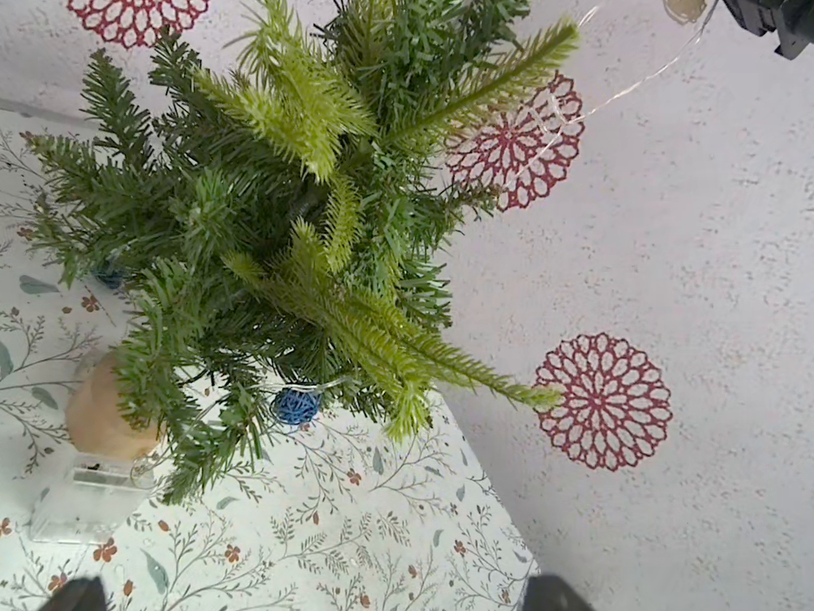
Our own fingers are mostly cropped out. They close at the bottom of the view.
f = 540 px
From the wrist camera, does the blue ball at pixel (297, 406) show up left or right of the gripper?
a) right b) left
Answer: b
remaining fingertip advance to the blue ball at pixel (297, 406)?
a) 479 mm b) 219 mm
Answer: b
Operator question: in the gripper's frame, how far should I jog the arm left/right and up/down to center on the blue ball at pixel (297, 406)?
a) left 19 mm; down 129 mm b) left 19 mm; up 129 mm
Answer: a
